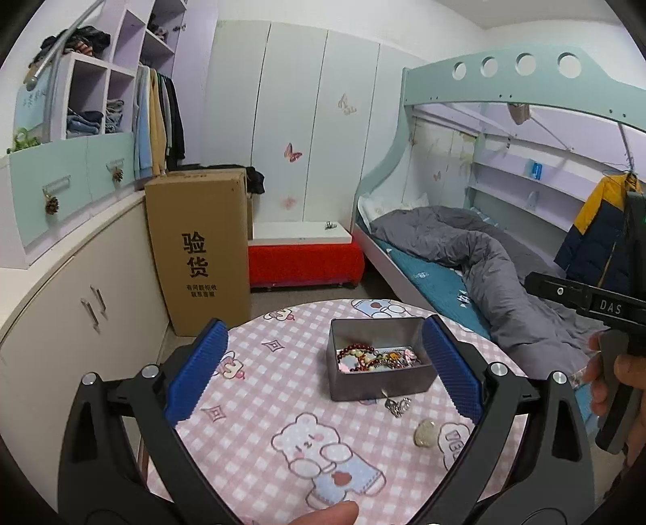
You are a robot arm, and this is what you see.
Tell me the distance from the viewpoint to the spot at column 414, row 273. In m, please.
~1.19 m
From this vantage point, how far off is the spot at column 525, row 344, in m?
~0.56 m
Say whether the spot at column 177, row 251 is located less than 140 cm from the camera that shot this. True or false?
true
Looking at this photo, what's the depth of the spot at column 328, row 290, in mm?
~1726 mm
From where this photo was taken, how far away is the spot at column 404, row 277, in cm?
~122 cm
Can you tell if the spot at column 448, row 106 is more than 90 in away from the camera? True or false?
false
